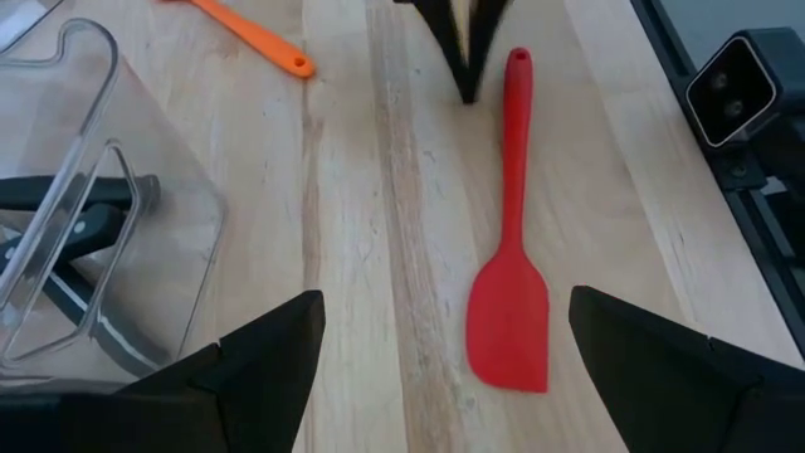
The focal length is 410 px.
[request] Which side of the fingers is the long red silicone spatula at pixel [511, 290] on, and how far over?
[reply] Right 40 mm.
[request] What forward distance along the gripper's pointing direction separates the fingertips from the long red silicone spatula at pixel [511, 290]?
[reply] ~78 mm.
